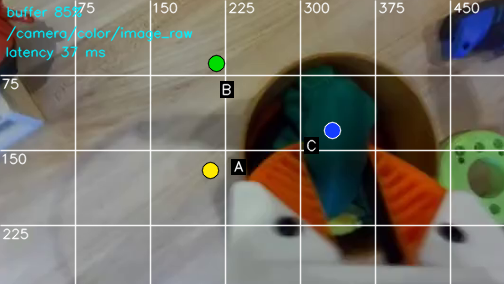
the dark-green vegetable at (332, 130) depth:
24 centimetres.
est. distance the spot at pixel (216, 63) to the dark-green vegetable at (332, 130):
15 centimetres.
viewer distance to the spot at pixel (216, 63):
33 centimetres.
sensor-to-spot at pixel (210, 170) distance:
32 centimetres.
